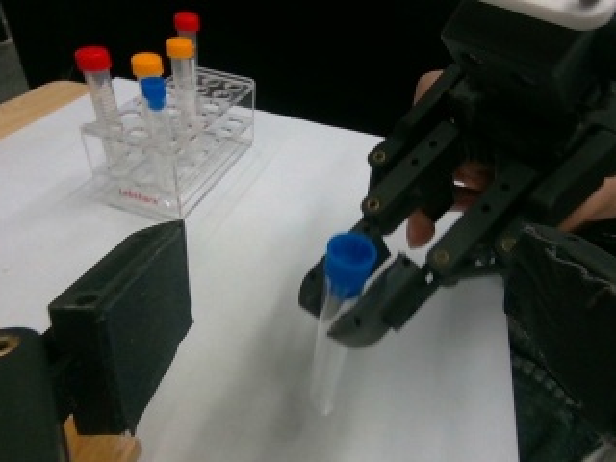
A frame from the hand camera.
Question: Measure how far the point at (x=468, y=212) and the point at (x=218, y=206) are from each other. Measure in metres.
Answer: ~0.265 m

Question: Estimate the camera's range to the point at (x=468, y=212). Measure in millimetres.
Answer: ~150 mm

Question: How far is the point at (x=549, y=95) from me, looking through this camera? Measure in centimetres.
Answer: ~13.6 cm

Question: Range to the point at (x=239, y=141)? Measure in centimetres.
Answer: ~45.7 cm

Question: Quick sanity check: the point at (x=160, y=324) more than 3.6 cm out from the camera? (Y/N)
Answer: Y

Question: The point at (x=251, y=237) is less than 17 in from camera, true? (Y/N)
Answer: Y

